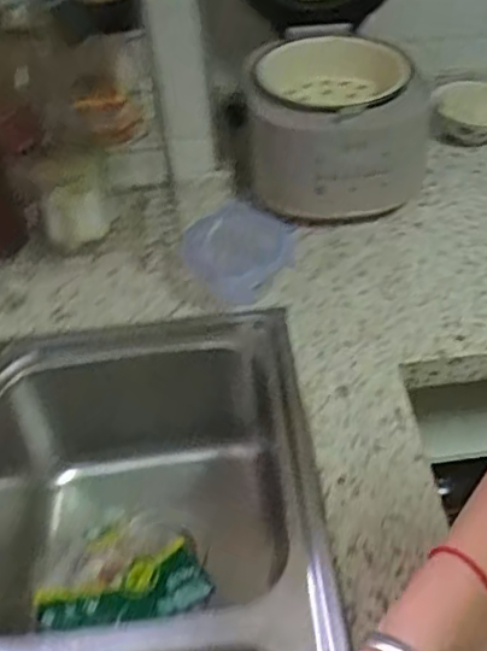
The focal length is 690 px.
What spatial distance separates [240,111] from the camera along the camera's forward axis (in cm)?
103.7

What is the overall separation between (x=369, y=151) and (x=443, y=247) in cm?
16.1

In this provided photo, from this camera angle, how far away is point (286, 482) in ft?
2.243

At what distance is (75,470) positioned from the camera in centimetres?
89.1

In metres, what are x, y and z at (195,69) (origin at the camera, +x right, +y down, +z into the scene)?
(-0.063, -0.336, 0.894)

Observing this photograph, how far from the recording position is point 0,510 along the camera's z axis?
893mm

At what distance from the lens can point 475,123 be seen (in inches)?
40.56

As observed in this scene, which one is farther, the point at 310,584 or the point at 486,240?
the point at 486,240

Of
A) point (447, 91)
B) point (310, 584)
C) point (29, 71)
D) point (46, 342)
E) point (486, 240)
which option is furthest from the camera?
point (447, 91)

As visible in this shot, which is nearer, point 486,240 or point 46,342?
point 46,342

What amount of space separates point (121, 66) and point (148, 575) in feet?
1.834

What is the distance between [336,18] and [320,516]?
2.283 feet

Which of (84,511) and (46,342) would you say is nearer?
(46,342)

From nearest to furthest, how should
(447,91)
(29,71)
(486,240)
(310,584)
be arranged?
(310,584) < (29,71) < (486,240) < (447,91)

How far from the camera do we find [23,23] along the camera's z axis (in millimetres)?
690

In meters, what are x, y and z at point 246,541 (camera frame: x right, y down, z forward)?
(0.007, 0.347, 1.156)

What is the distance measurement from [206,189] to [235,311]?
0.231 metres

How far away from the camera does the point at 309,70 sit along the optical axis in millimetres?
990

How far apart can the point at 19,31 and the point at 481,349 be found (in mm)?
591

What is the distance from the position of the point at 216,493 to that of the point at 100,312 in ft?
1.362

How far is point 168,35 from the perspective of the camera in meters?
0.858

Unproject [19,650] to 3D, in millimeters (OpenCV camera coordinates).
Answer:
(-176, 257, 590)

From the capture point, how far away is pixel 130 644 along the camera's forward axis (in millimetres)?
592
